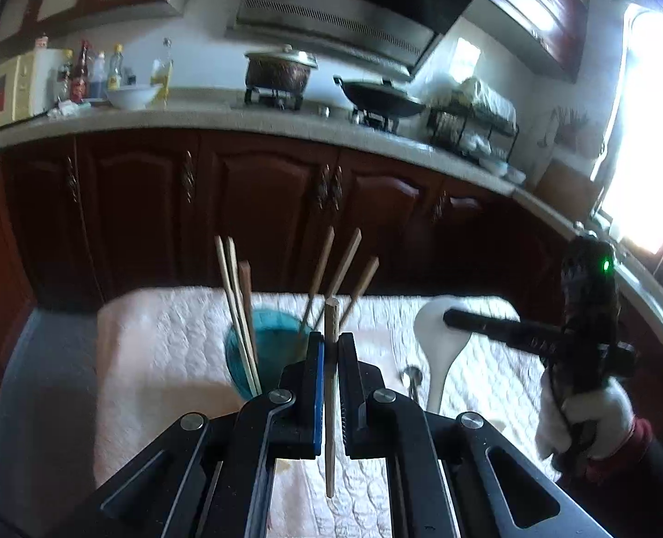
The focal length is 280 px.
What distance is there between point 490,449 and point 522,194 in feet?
4.078

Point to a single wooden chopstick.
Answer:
[331, 412]

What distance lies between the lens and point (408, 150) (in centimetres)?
80.4

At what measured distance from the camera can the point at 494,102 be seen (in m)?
1.099

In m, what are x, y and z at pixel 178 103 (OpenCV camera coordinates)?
(-0.482, -0.529, 0.690)

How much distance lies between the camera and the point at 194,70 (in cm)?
89.9

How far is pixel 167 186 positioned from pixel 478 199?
3.654 feet

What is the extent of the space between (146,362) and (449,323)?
379 millimetres

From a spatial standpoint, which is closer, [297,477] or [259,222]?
[297,477]

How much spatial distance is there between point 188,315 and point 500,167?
4.656 feet

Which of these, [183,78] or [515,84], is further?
[515,84]

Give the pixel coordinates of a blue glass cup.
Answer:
(268, 343)

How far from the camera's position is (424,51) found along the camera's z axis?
3.200ft

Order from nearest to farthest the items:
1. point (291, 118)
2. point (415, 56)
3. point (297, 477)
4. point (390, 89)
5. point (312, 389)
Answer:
point (312, 389)
point (297, 477)
point (291, 118)
point (390, 89)
point (415, 56)

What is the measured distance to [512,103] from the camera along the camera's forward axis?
1271 mm

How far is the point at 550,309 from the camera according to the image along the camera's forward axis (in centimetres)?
83.4

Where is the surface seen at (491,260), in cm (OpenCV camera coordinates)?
(71.6, -4.2, 112.5)

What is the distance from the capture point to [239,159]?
2.345 ft

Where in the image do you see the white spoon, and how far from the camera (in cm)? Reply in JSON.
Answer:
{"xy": [443, 343], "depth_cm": 23.4}

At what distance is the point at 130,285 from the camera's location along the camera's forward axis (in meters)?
0.832
